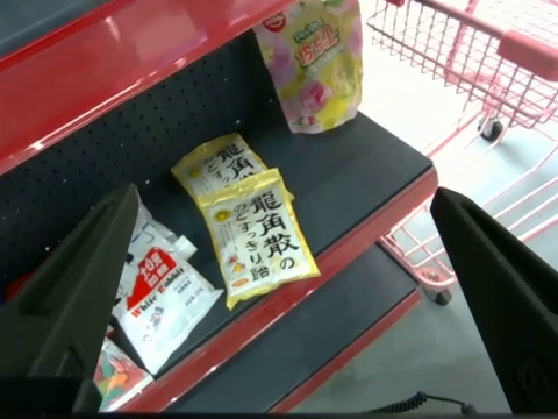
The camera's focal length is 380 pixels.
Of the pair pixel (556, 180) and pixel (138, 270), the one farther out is pixel (556, 180).
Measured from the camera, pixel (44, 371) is 0.07 m away.
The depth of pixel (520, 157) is 1.13 m.
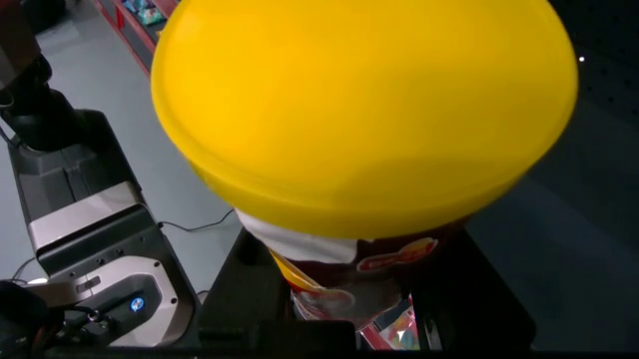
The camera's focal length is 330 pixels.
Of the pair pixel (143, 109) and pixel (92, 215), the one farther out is pixel (143, 109).
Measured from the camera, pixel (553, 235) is 0.29 m away.
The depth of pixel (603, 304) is 0.26 m.
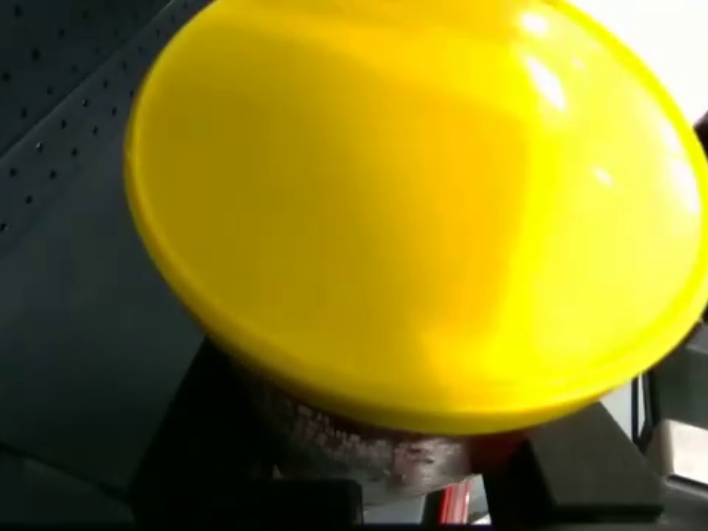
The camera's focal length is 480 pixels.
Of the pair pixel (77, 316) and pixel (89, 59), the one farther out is pixel (89, 59).
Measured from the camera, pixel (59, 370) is 0.26 m away.
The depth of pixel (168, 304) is 0.29 m.
